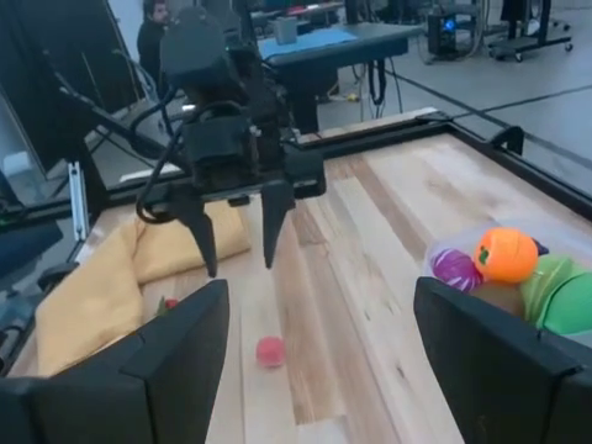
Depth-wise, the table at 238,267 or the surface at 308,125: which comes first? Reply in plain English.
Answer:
Comparing the table at 238,267 with the surface at 308,125, the nearer to the camera is the table at 238,267.
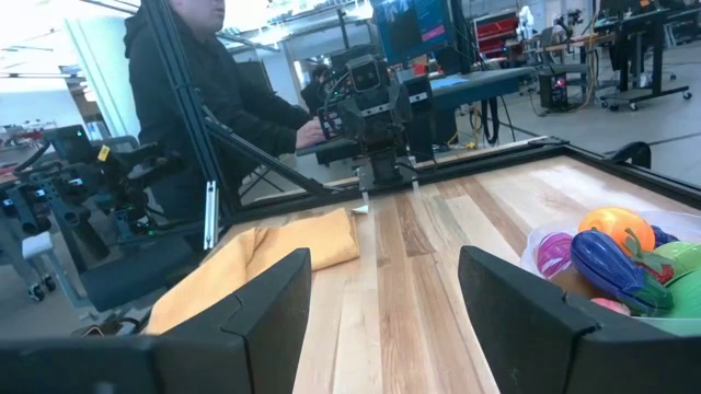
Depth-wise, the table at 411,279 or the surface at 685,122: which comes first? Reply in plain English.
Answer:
Comparing the table at 411,279 with the surface at 685,122, the nearer to the camera is the table at 411,279.
